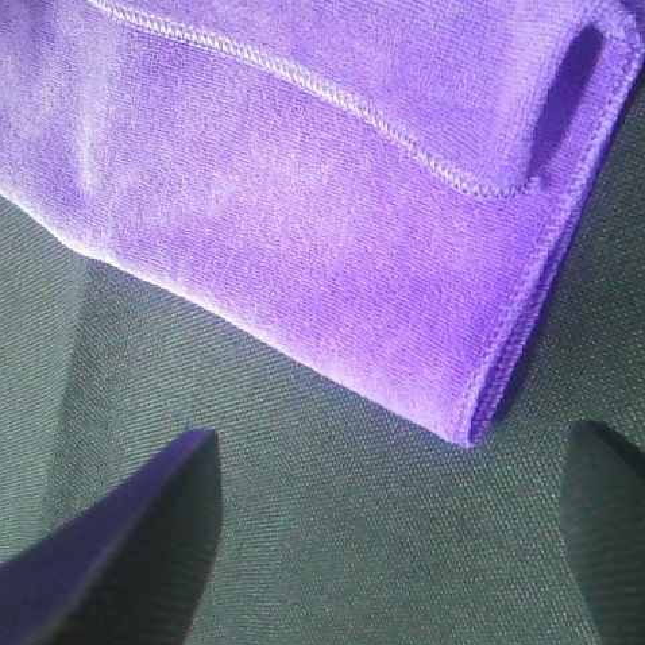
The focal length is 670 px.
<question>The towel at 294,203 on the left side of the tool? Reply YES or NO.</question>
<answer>YES.</answer>
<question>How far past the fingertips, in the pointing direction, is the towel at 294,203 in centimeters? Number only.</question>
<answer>11</answer>
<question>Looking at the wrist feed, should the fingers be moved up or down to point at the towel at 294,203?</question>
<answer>up</answer>
